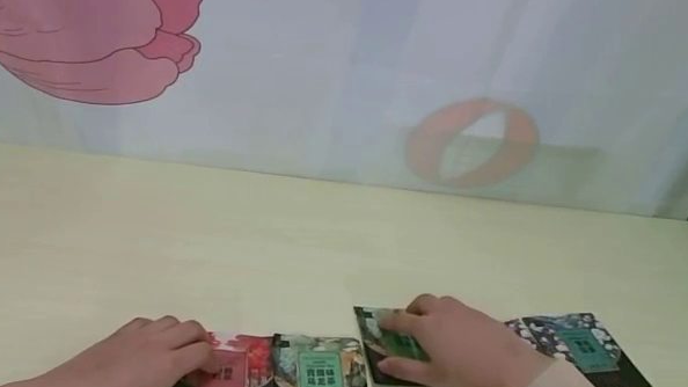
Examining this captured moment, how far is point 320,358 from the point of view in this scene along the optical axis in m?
0.504

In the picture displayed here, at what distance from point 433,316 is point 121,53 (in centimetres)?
40.9

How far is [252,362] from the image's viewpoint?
48.9cm

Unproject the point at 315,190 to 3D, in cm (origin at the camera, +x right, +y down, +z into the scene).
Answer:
(-3.4, -0.5, 69.6)

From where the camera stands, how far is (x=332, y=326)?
21.24 inches

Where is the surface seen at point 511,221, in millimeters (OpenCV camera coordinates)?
(193, 34, 721)

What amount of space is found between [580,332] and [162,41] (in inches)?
19.97

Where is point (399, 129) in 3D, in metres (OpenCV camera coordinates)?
(0.060, -0.079, 0.664)

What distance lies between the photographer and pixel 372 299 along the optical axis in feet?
1.887

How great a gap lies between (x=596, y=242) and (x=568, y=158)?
0.369ft

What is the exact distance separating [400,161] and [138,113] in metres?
0.301

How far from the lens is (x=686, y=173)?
745 mm

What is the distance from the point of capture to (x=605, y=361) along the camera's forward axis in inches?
22.47

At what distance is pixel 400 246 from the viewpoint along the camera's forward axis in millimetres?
644

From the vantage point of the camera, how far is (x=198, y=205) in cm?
63.3

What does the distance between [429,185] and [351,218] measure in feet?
0.381

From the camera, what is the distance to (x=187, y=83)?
61.5 cm
